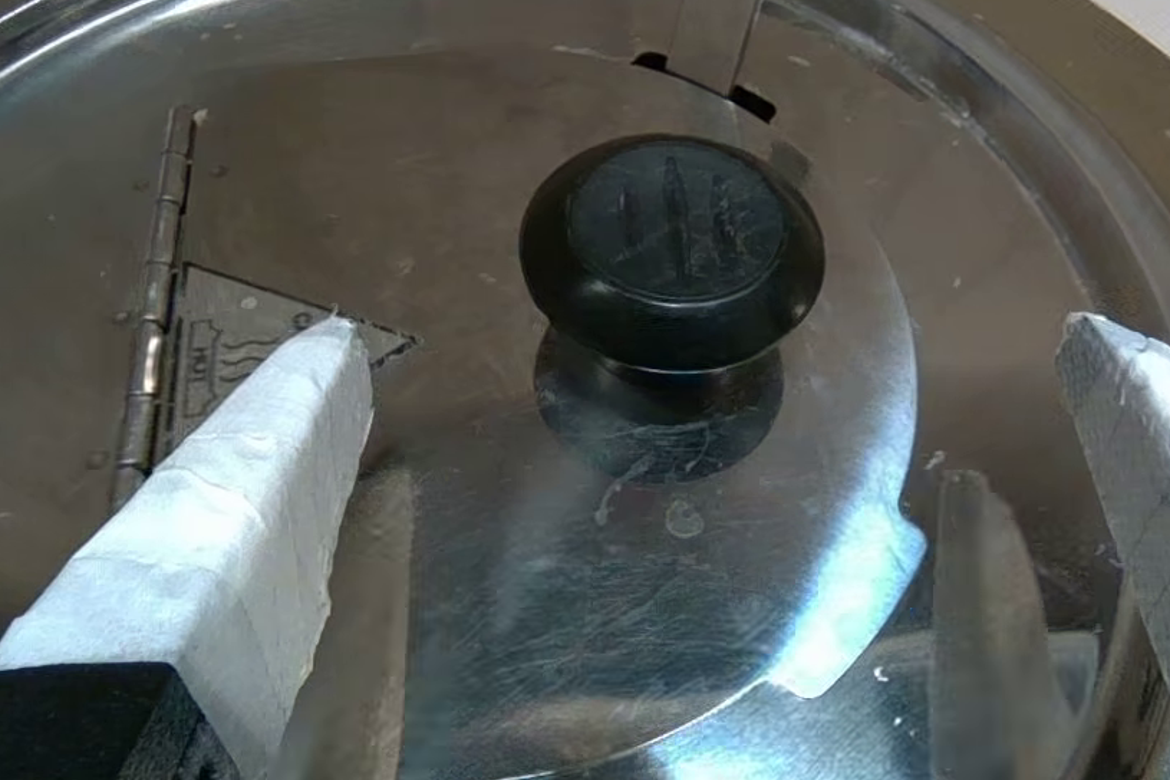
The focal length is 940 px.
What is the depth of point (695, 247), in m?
0.128
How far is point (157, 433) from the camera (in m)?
0.137
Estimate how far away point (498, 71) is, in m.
0.182
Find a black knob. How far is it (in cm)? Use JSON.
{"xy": [669, 246], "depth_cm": 12.8}
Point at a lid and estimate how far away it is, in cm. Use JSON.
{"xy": [577, 619], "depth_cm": 12.7}
